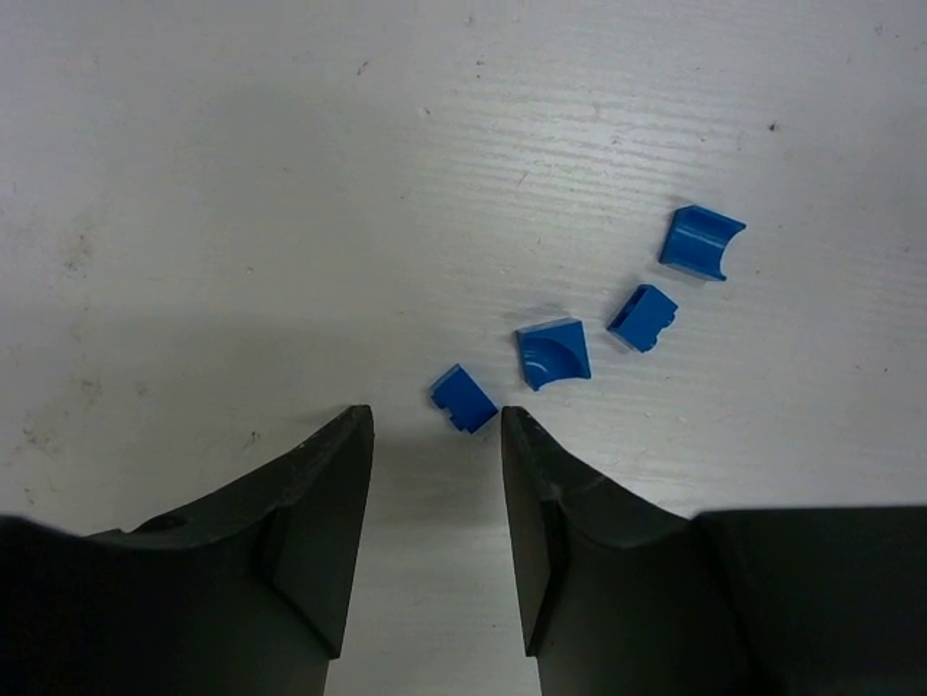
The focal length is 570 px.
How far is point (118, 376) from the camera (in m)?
0.144
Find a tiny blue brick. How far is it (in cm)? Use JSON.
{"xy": [648, 312], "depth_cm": 14.9}
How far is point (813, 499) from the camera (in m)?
0.169
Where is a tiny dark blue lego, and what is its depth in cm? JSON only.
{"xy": [700, 232], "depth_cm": 14.9}
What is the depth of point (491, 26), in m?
0.141
